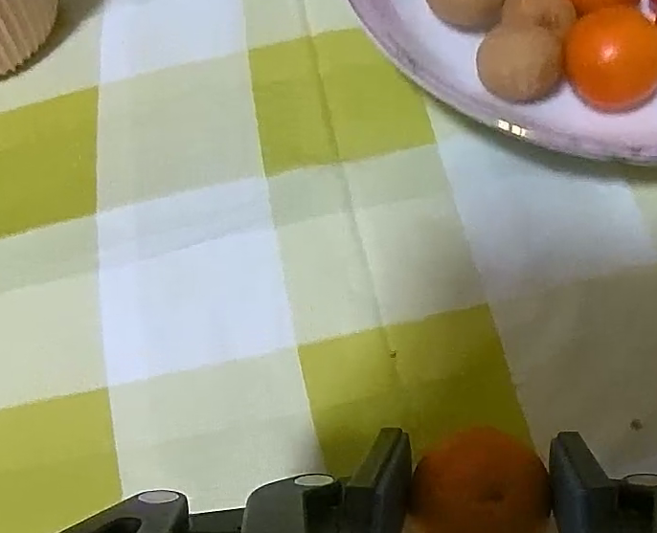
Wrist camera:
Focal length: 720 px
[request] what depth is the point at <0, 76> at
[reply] Estimated at 25.3 cm.
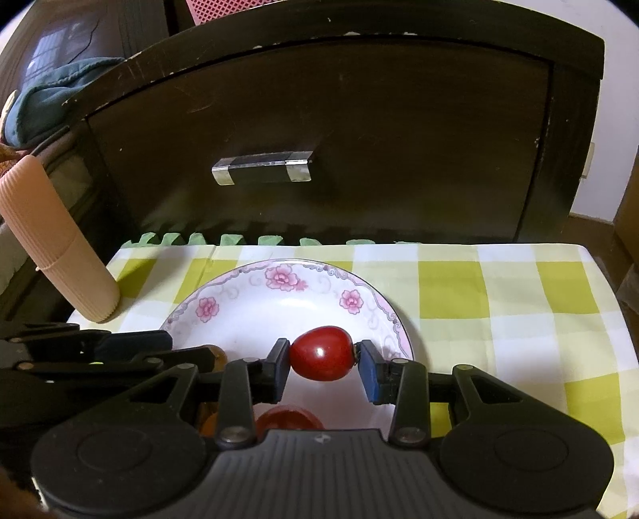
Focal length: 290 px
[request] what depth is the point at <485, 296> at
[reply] Estimated at 20.8 cm.
